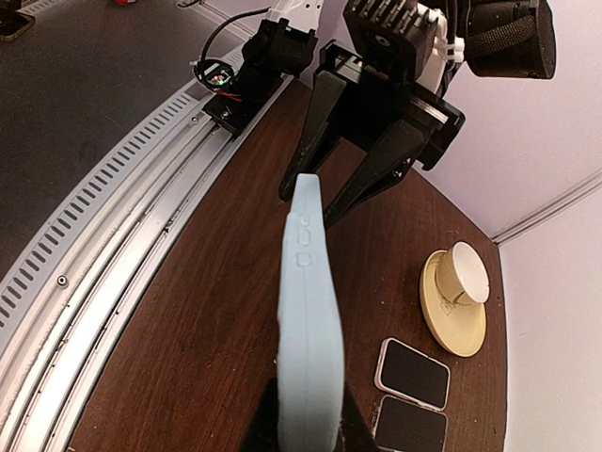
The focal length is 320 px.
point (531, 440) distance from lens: 42.6 centimeters
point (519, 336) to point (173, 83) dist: 87.9 centimeters
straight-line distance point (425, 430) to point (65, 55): 75.9 centimeters
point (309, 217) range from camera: 10.2 centimeters
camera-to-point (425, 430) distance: 36.6 centimeters
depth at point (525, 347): 57.9 centimeters
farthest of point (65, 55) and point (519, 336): point (519, 336)
